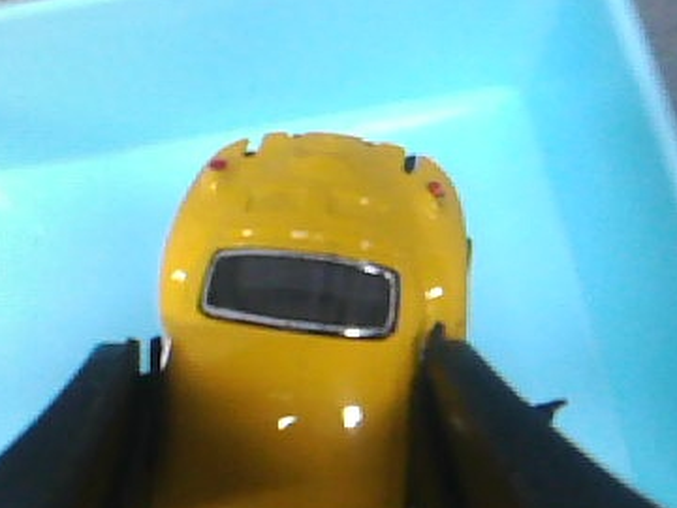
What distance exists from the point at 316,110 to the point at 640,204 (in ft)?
0.427

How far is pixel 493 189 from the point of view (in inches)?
13.39

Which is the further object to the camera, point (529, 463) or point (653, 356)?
point (653, 356)

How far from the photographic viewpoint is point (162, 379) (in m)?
0.117

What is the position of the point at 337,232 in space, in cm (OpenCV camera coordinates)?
(0.0, -0.3, 11.8)

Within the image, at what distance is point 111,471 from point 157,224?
9.96 inches

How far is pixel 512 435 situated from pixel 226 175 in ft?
0.173

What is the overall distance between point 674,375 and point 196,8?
168mm

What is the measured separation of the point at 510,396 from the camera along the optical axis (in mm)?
102

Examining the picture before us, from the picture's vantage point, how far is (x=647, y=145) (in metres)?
0.242

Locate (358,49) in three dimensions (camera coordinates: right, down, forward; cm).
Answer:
(0.7, -6.7, 30.2)

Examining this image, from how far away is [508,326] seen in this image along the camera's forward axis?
326 mm

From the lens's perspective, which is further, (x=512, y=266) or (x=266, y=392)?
(x=512, y=266)

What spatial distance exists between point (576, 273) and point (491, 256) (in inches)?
1.14

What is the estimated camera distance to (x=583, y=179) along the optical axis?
0.290 meters

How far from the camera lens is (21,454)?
0.291 feet

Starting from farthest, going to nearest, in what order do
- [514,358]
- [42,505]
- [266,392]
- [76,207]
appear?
[76,207], [514,358], [266,392], [42,505]

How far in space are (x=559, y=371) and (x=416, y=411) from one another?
0.214 m

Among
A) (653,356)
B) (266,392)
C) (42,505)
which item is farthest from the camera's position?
(653,356)

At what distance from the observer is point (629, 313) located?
28.3 centimetres

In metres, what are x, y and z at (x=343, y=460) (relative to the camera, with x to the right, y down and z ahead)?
(0.000, 0.025, 0.114)

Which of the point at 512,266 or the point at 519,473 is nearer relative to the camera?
the point at 519,473

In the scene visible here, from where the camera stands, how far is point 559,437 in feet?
0.308
